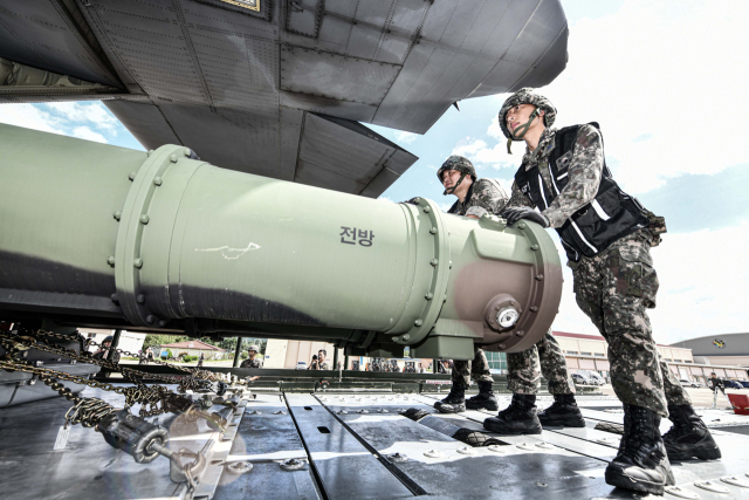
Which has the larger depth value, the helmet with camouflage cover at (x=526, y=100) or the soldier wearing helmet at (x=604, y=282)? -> the helmet with camouflage cover
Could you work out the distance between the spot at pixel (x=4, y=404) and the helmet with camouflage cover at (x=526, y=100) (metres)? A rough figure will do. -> about 2.64 m
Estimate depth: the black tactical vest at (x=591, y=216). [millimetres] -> about 1700 mm
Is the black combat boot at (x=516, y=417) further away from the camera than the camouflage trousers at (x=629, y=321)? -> yes
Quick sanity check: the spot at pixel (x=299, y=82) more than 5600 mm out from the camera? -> no
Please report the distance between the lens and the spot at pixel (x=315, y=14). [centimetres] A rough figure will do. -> about 220 cm
